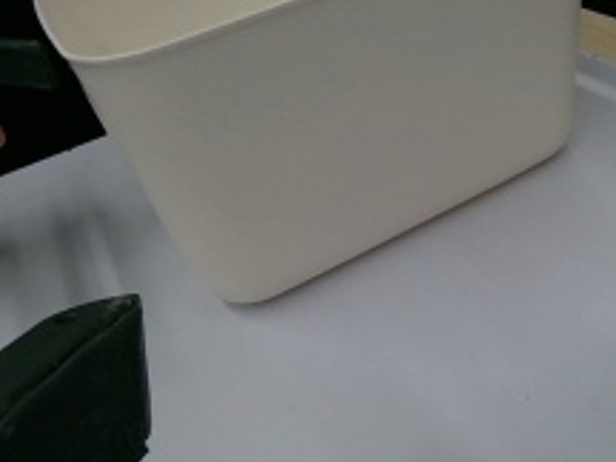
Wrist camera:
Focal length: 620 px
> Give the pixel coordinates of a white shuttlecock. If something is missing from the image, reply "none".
none
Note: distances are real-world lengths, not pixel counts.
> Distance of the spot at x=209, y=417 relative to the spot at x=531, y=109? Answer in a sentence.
The spot at x=531, y=109 and the spot at x=209, y=417 are 231 millimetres apart.
